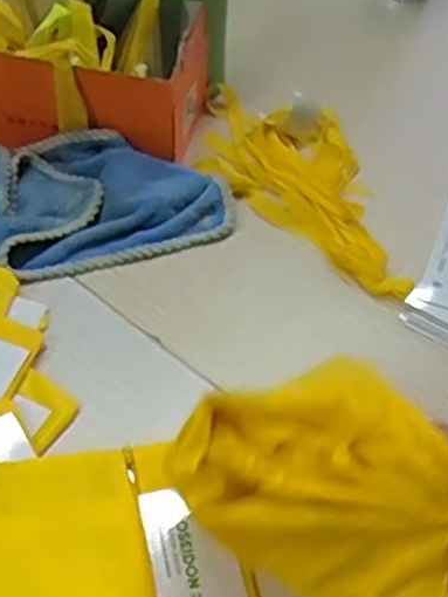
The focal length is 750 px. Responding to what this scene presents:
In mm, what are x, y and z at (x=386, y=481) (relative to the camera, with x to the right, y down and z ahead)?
(88, 99, 394)

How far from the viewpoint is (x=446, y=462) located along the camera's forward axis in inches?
16.02

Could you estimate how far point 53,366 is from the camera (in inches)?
24.04

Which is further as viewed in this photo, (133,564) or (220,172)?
(220,172)

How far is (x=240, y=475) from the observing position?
39.8cm

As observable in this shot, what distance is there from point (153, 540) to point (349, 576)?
156 mm

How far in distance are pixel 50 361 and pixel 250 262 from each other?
20.7cm

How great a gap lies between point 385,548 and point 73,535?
0.22 meters

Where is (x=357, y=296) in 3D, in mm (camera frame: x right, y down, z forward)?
(122, -1, 681)

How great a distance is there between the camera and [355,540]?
15.74 inches

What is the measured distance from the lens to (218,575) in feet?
1.62

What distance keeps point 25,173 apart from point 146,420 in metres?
0.30

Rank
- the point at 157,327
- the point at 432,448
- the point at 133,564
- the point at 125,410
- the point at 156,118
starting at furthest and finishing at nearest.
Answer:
the point at 156,118 → the point at 157,327 → the point at 125,410 → the point at 133,564 → the point at 432,448

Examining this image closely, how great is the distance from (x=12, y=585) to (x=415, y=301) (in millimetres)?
410

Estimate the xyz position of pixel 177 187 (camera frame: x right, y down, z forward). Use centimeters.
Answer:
(-4.4, -10.5, 73.3)

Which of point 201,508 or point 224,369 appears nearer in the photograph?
point 201,508

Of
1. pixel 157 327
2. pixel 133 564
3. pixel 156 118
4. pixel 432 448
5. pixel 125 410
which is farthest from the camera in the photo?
pixel 156 118

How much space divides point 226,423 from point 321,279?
30.2 centimetres

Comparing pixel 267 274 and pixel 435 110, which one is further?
pixel 435 110

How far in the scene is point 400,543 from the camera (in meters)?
0.40

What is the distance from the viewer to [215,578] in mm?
492

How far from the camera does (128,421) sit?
0.58 m

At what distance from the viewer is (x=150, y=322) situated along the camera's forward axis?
2.130 ft
